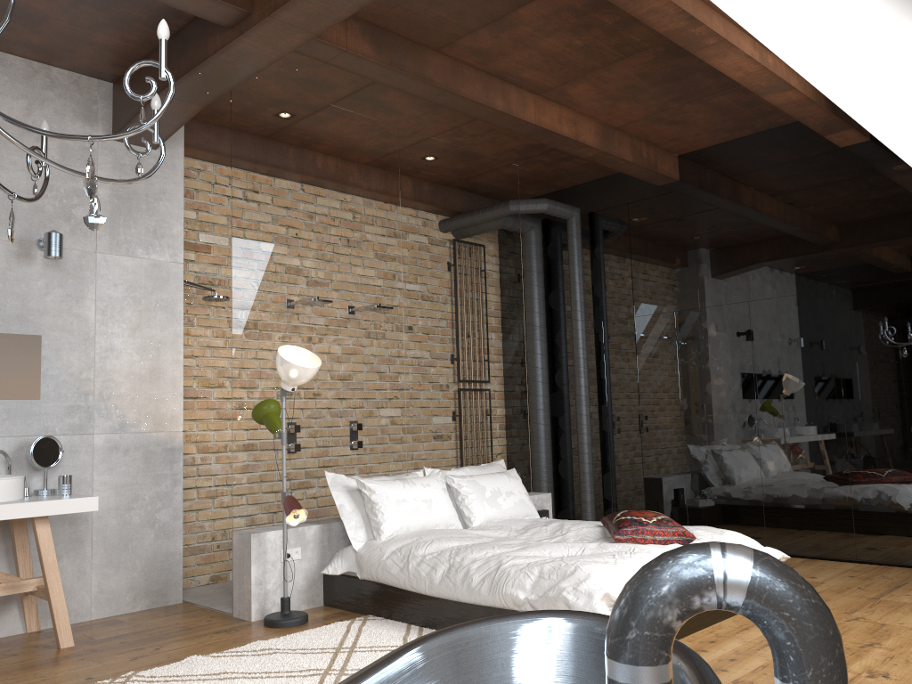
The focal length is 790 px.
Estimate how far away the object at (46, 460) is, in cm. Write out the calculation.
Opposite edges: (51, 435), (35, 494)
Actual size ≈ 35.0 cm
Size in the image = √((51 - 35)² + (494 - 435)²) = 61 px
Distance from the camera = focal length × actual size / size in the image = 790 × 35.0 / 61 = 453.3 cm
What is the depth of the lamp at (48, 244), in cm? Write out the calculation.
Opposite edges: (51, 230), (51, 259)
Actual size ≈ 16.8 cm
Size in the image = 259 - 230 = 29 px
Distance from the camera = focal length × actual size / size in the image = 790 × 16.8 / 29 = 457.7 cm
